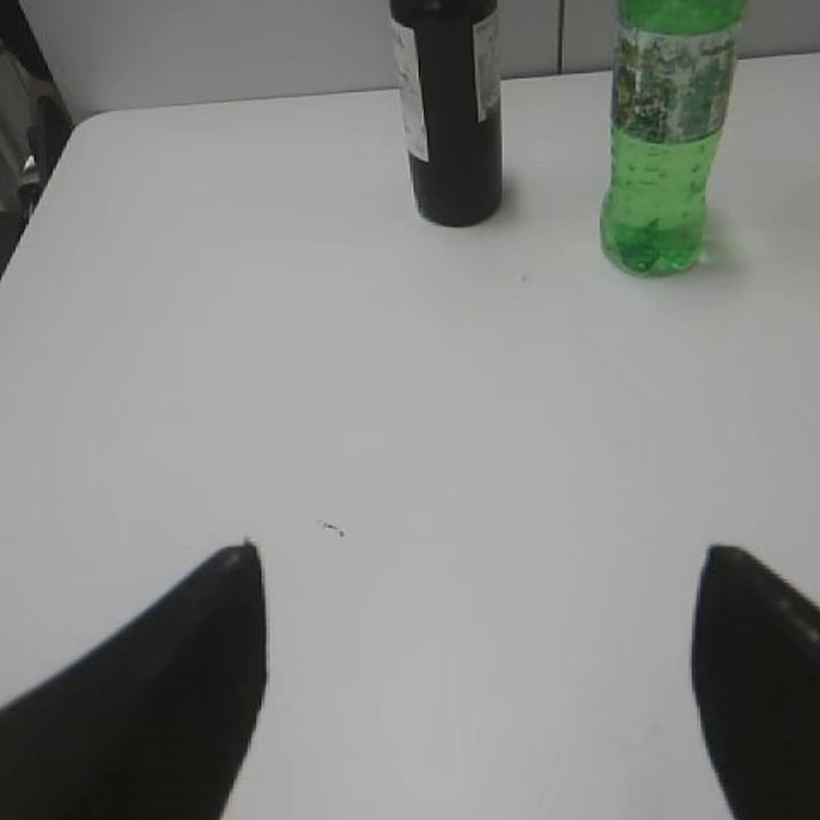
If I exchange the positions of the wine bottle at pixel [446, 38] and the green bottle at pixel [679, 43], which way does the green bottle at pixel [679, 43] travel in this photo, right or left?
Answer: left
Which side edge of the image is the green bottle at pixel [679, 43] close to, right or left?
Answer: right
